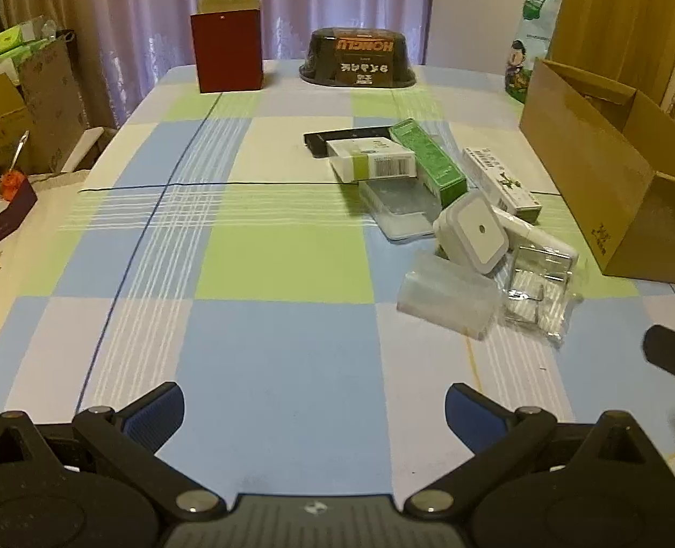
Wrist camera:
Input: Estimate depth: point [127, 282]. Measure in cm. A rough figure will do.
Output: 32 centimeters
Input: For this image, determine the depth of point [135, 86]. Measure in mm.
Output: 1468 millimeters
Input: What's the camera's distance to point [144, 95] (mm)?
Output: 1503 millimeters
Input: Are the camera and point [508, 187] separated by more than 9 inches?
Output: yes
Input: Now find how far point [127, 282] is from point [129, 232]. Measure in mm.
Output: 75 millimeters
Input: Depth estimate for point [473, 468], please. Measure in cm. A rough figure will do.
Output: 7 centimeters
